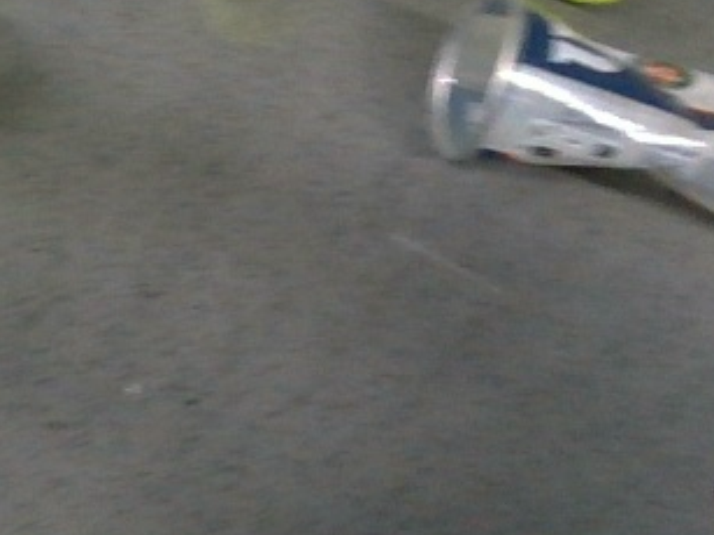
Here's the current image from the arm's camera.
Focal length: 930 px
Prompt: How far are the point at <570, 422> and the point at <366, 452> from each other, in centimeters?
Response: 9.2 cm

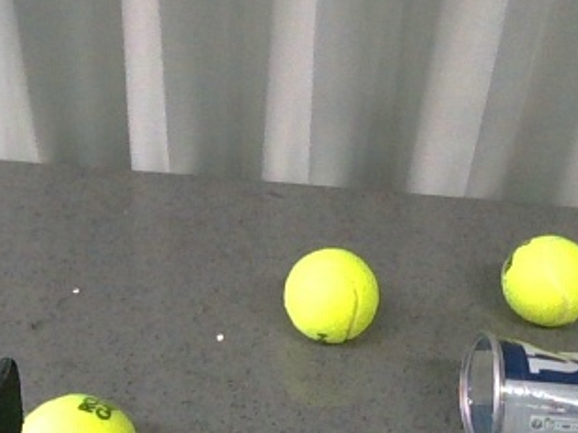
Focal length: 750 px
Prompt: How far are the point at <515, 44> and the point at <535, 175> from each other, in centimeters?
Response: 15.0 cm

